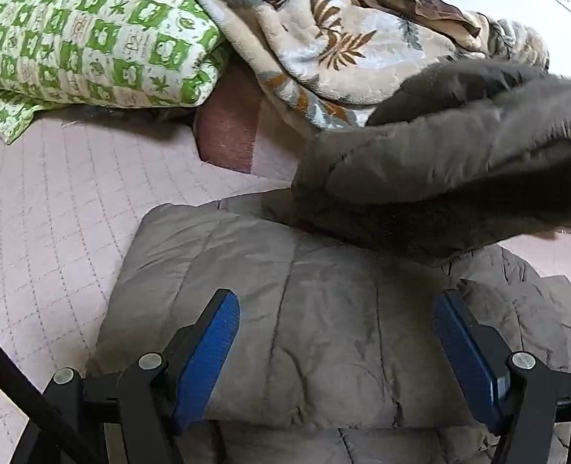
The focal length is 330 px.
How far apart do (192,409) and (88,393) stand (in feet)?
0.10

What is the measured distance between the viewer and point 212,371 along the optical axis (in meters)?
0.09

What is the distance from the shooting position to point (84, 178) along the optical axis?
354 mm

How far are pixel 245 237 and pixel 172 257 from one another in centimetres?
6.1

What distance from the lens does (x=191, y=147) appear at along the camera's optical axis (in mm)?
479

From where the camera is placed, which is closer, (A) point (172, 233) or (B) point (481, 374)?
(B) point (481, 374)

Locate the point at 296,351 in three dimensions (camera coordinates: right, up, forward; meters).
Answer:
(0.005, -0.073, 0.192)

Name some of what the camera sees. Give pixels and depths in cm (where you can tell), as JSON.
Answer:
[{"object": "green checked quilt", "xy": [89, 37], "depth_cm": 29.6}, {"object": "pink bed", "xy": [20, 224]}, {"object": "grey-brown quilted hooded jacket", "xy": [340, 321], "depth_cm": 21.1}, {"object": "leaf-print blanket", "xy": [318, 31], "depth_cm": 35.8}]

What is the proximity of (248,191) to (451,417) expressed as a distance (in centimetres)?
36.5

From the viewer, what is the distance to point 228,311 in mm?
116

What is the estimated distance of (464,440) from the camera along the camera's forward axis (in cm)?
17.7

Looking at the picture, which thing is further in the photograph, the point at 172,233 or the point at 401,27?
the point at 401,27

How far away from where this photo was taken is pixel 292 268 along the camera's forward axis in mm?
244

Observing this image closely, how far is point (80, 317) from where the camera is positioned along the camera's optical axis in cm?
23.9

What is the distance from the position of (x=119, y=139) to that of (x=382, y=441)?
1.533 feet

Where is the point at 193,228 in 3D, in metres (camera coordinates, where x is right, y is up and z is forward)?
(-0.076, 0.002, 0.264)

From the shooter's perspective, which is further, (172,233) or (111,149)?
(111,149)

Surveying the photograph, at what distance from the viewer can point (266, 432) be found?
6.41 inches
